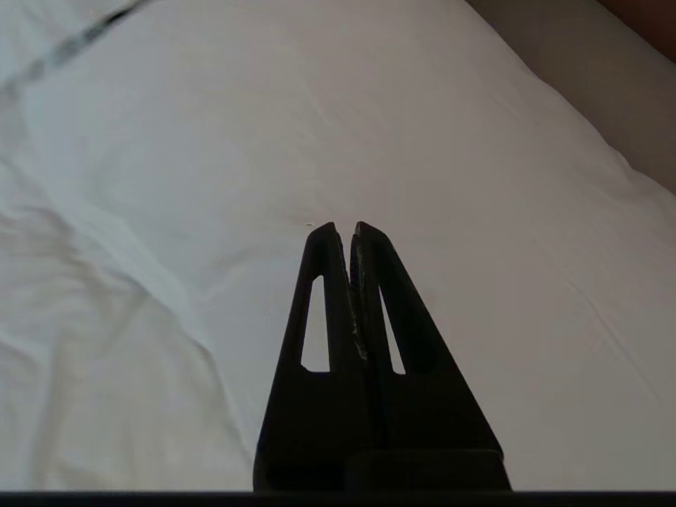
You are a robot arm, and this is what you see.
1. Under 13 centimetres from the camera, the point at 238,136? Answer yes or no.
no
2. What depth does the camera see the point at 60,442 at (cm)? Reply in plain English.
The camera is 33.5 centimetres from the point at 60,442.
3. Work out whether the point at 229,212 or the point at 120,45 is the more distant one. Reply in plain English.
The point at 120,45, I'd say.
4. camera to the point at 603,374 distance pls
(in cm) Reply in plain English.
Somewhere near 20.9 centimetres.
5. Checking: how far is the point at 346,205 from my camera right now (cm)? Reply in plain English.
I'd say 24.6 centimetres.
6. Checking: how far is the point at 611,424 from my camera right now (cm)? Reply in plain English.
The depth is 20.9 centimetres.
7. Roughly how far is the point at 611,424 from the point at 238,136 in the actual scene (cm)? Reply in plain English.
Roughly 24.6 centimetres.
